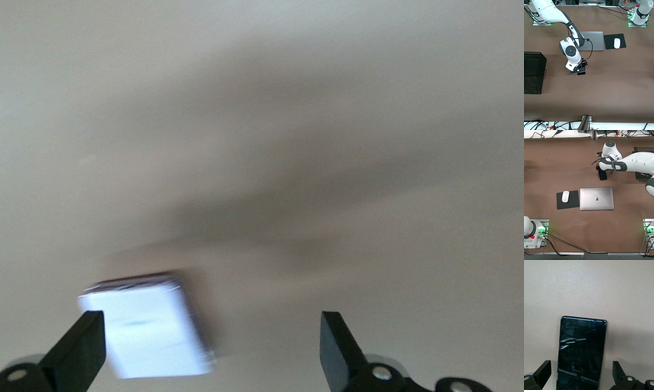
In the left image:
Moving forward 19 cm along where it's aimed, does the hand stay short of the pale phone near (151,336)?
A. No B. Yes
A
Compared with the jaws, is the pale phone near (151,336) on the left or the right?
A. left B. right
A
